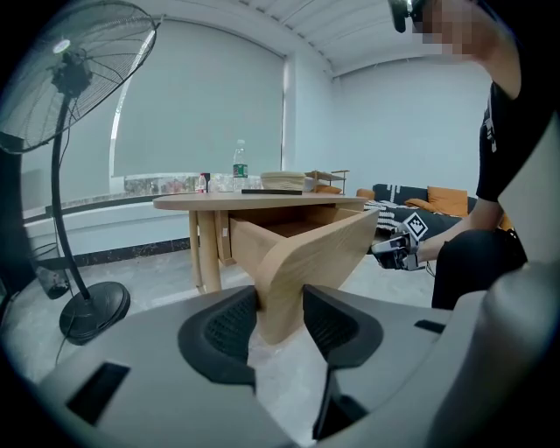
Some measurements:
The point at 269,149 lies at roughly 5.1 feet from the camera.
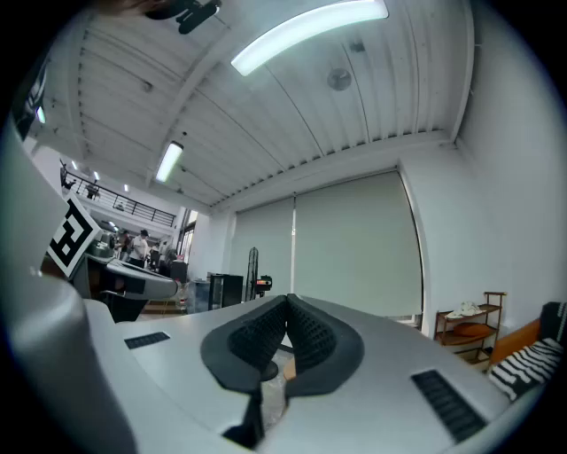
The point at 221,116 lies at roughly 4.7 feet from the camera.
